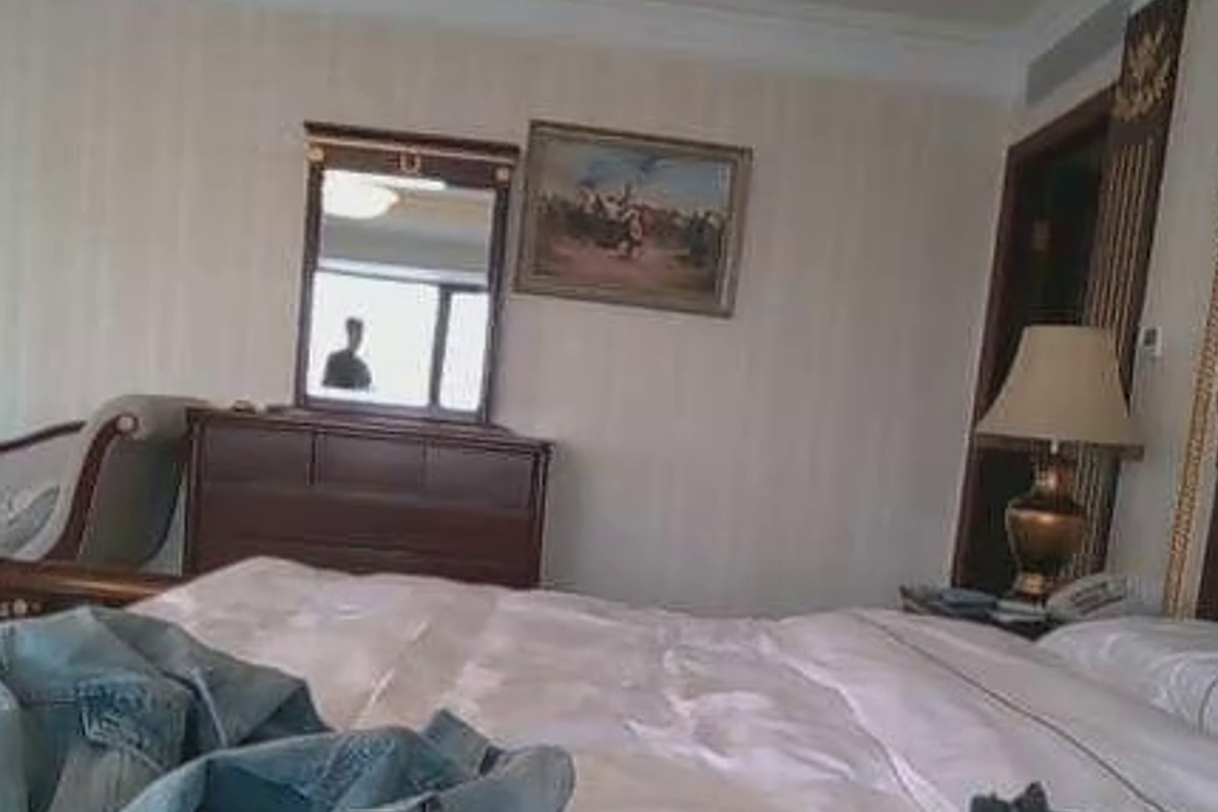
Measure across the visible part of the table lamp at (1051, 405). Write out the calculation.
True span ≈ 58.1 cm
Edge pixels: (1035, 326), (1080, 543)
Span in pixels = √((1080 - 1035)² + (543 - 326)²) = 222 px
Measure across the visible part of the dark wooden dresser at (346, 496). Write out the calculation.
True span ≈ 114.0 cm
Edge pixels: (190, 489), (544, 505)
Span in pixels = √((544 - 190)² + (505 - 489)²) = 354 px
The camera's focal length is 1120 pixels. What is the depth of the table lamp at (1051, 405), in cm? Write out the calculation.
Distance = focal length × true span / span in pixels = 1120 × 58.1 / 222 = 293.1 cm
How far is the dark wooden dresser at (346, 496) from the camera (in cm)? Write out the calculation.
Distance = focal length × true span / span in pixels = 1120 × 114.0 / 354 = 360.7 cm
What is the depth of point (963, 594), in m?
2.976
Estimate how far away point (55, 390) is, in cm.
392.1
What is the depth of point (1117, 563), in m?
3.035
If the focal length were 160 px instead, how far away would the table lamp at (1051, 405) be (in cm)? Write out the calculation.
Distance = focal length × true span / span in pixels = 160 × 58.1 / 222 = 41.9 cm
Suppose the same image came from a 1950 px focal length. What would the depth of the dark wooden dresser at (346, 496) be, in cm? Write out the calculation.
Distance = focal length × true span / span in pixels = 1950 × 114.0 / 354 = 628.0 cm
